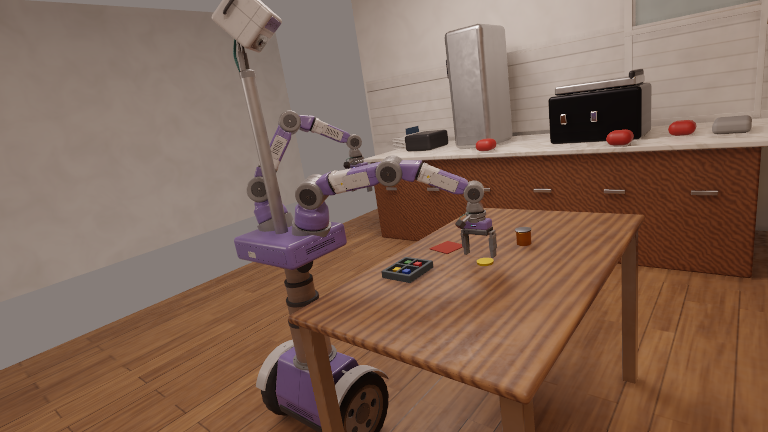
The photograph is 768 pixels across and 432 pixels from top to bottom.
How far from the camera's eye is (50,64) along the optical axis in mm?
4732

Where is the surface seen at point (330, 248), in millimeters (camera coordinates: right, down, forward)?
(-213, 129, 1686)

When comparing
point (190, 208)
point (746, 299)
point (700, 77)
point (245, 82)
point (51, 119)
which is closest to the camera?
point (245, 82)

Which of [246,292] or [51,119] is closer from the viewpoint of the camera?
[246,292]

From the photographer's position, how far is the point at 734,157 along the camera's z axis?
2571mm

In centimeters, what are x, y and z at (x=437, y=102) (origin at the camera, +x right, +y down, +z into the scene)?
(61.6, -130.6, 487.1)

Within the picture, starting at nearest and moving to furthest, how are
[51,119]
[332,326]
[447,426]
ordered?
[332,326]
[447,426]
[51,119]

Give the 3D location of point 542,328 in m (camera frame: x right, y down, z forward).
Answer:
(0.407, 0.289, 1.086)

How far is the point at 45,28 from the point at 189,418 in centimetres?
484.0

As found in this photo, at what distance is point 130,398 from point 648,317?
9.967 ft

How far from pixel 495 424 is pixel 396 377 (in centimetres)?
59.5

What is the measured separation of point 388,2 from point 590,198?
3.29 metres

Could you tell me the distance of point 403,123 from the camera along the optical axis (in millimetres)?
5260

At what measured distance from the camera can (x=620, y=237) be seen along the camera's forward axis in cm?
159.1

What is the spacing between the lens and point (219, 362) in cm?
268.4

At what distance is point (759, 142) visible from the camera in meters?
2.45

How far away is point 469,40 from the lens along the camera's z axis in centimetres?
364.5

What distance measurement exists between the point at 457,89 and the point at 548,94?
0.95 m

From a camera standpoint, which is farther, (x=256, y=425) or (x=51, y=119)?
(x=51, y=119)

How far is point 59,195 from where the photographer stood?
4.86 meters

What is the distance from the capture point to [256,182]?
1.79 meters

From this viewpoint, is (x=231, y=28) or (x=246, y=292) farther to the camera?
(x=246, y=292)

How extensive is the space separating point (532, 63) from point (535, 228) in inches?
111.69
